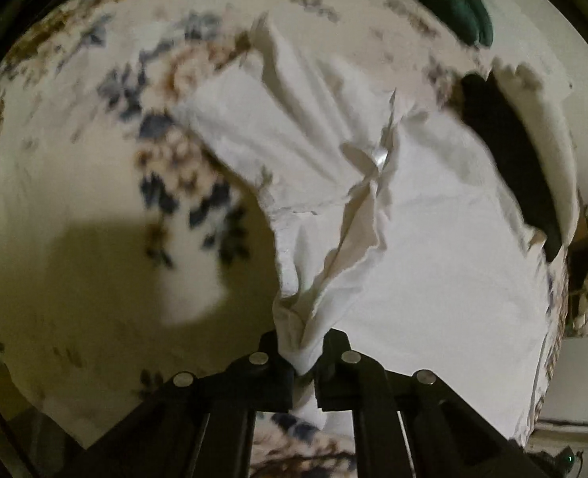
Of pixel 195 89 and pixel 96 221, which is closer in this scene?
pixel 96 221

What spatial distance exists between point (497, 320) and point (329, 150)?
0.241m

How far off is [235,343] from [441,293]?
14.9 cm

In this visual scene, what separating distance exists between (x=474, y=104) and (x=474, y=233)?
0.216 metres

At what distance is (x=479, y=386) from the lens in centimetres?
15.7

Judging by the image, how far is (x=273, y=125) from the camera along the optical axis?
14.0 centimetres

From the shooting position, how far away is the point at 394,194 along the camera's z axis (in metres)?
0.157

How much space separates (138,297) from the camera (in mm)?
106

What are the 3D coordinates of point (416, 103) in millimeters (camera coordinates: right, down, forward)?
(127, -144, 203)

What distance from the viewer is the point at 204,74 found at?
140 mm

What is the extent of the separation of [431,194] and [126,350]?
0.771 feet

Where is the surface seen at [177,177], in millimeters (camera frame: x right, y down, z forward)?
(-66, -35, 123)

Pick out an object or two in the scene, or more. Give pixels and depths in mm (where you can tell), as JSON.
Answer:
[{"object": "floral bedspread", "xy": [99, 143]}, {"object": "small white garment", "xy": [417, 223], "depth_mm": 161}]

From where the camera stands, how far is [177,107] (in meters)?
0.129

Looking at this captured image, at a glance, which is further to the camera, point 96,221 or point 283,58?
point 283,58

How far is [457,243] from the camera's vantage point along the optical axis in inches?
6.79

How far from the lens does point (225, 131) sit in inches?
5.13
